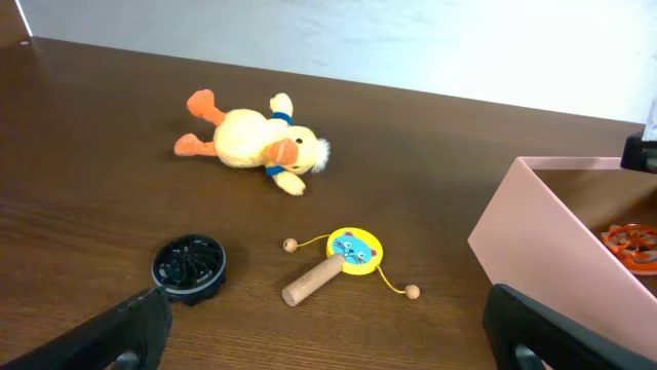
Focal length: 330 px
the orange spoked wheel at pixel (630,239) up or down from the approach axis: Down.
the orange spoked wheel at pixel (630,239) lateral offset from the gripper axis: Right: 11.7 inches.
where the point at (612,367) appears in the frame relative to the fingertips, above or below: Below.
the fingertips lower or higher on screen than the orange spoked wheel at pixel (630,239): Lower.
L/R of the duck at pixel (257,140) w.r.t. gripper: Left.
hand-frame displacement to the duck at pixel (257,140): Left: 2.9 inches, then down: 1.4 inches, then forward: 9.9 inches.
